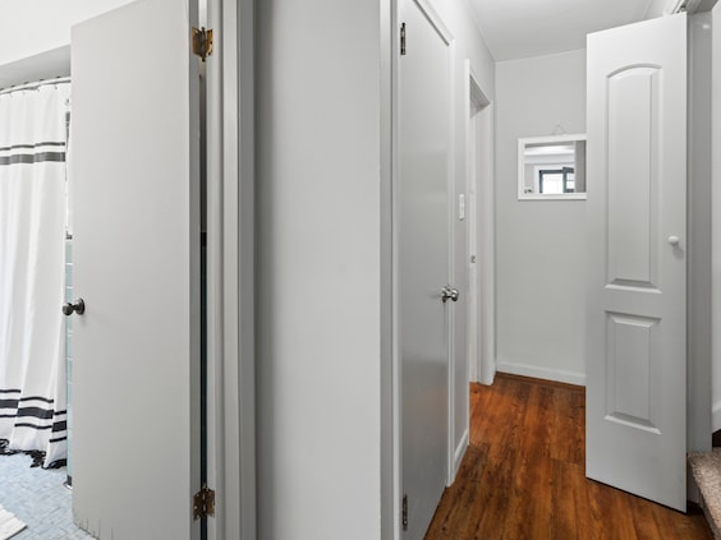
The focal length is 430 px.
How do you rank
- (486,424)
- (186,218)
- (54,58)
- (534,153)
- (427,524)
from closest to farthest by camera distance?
(186,218), (427,524), (54,58), (486,424), (534,153)

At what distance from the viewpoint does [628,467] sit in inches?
78.7

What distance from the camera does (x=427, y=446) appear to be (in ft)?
5.65

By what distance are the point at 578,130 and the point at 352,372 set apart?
2900 mm

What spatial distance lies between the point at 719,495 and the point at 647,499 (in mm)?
340

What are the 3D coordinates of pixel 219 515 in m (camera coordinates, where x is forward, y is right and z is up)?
(1.40, -0.46, -0.80)

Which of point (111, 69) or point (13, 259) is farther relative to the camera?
point (13, 259)

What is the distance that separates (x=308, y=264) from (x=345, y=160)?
1.10ft

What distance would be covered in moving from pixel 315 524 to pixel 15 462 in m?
1.97

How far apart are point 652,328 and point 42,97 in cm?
329

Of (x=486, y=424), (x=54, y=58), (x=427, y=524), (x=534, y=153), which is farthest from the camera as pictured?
(x=534, y=153)

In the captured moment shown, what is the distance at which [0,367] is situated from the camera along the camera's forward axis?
2.52 metres

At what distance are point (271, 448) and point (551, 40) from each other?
126 inches

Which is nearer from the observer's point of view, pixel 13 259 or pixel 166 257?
pixel 166 257

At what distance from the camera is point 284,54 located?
1339 mm

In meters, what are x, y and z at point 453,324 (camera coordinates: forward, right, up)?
(2.10, 0.45, -0.27)

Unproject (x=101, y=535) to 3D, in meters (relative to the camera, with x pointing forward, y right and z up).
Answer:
(1.73, -1.03, -1.06)

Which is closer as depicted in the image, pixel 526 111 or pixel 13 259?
pixel 13 259

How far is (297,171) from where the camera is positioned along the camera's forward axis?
1.33 m

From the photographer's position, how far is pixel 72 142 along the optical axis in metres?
1.81

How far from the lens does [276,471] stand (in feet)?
4.59

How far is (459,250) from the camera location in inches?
87.7

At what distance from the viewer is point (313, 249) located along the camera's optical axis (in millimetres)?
1308
